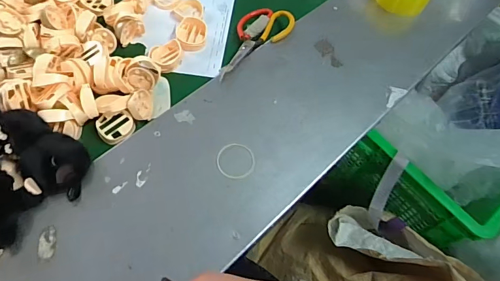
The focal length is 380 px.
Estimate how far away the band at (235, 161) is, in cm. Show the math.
Edges: (215, 161), (256, 161)
Real size ≈ 6.0 cm
Size in the image = 256 − 215 = 41 px
Depth = focal length × real size / size in the image = 380 × 6.0 / 41 = 55.6 cm
